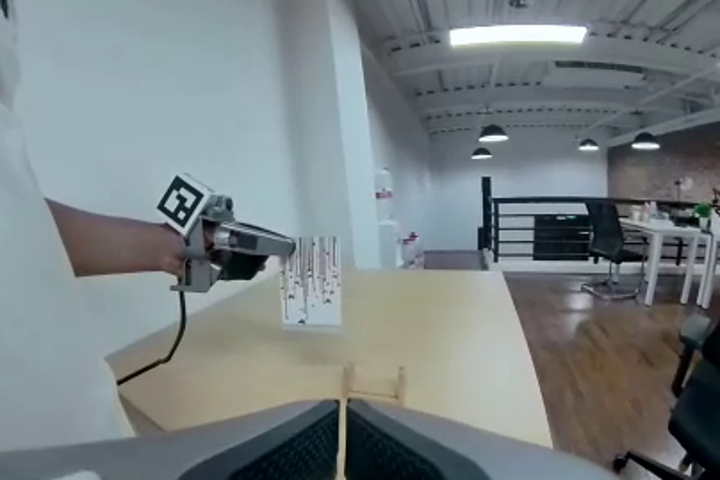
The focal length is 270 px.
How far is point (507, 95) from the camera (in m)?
3.802
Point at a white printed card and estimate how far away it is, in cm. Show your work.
Position in the image: (309, 282)
Opposite edges: (310, 236), (310, 325)
Span in pixels = 325 - 236 = 89 px
Real span: about 13.1 cm
Distance from the camera = focal length * real span / span in pixels = 270 * 13.1 / 89 = 39.7 cm
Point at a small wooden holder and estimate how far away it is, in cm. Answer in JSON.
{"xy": [375, 384], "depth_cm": 43.1}
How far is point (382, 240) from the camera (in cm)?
221.9
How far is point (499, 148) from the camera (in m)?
4.534
